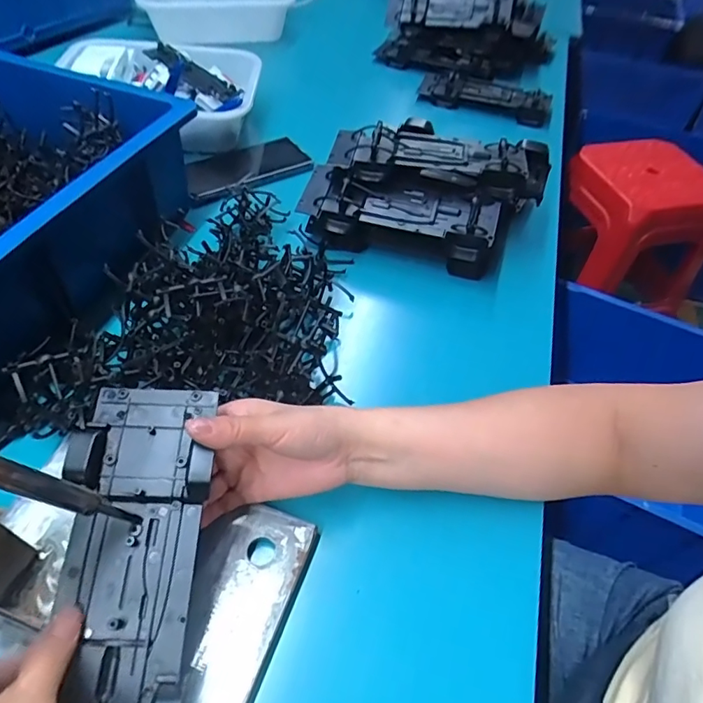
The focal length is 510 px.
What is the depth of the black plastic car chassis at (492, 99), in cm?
75.8
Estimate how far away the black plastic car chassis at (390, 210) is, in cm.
51.4
